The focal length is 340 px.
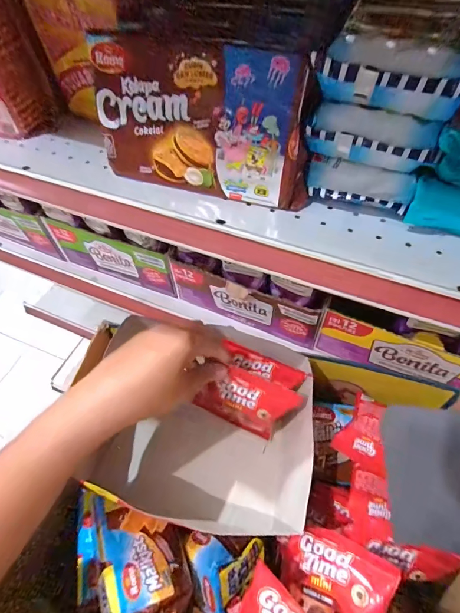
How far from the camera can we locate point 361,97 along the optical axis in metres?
0.247

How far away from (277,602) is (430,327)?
278 mm

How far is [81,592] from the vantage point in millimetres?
331

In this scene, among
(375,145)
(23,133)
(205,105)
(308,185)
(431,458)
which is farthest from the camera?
(23,133)

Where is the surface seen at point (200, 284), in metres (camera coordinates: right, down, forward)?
(-0.039, -0.029, 0.450)

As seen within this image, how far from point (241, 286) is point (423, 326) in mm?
199

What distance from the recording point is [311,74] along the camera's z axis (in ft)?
0.818

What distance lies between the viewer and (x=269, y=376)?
14.08 inches

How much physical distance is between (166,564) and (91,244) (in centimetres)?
40.5

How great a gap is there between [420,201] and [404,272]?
6.2 cm

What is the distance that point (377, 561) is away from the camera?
26.7 cm

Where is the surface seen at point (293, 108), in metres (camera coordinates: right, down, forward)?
(0.050, -0.155, 0.263)

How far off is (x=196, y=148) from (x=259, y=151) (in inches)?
2.43

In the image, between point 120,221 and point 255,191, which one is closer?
point 255,191

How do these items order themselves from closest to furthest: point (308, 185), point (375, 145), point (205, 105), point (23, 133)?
point (375, 145), point (205, 105), point (308, 185), point (23, 133)

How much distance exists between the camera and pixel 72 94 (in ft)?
1.362

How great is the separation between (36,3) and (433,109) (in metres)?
0.387

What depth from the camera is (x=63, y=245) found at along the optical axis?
52.9 cm

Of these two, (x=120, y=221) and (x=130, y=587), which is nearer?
(x=130, y=587)

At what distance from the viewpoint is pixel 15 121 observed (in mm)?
400

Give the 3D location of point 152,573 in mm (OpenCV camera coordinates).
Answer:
(-66, 229, 288)

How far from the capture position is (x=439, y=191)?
277mm
